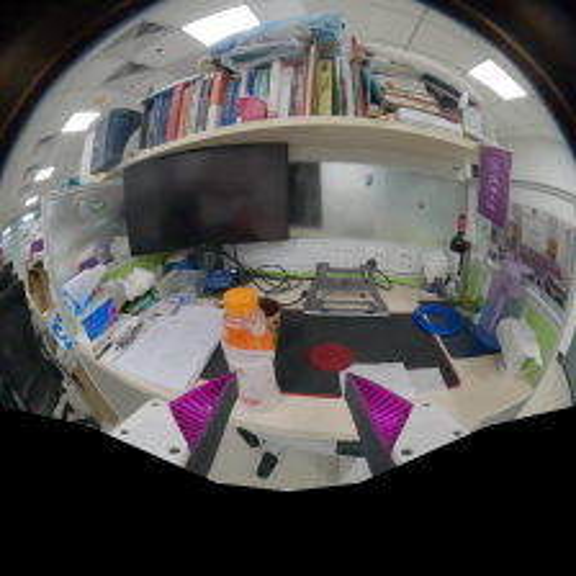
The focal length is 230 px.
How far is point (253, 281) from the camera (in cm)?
77.8
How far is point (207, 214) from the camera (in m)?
0.648
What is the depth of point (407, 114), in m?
0.349
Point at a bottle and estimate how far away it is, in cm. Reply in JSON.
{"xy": [248, 340], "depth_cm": 25.2}
